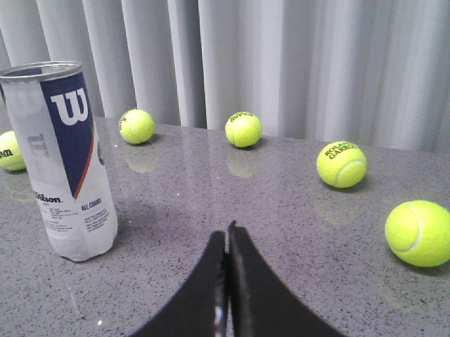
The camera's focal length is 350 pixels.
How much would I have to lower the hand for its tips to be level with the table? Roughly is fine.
7 inches
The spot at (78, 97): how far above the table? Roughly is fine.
7 inches
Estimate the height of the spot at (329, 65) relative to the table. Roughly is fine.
5 inches
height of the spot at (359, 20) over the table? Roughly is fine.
8 inches
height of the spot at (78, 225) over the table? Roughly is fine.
2 inches
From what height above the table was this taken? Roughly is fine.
11 inches
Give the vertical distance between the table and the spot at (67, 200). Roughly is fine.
3 inches
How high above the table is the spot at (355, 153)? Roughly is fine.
2 inches
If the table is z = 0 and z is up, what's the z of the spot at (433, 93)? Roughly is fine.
4 inches
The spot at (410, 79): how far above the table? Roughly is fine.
4 inches
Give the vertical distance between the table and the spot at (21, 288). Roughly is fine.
0 inches
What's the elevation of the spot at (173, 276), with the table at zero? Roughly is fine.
0 inches
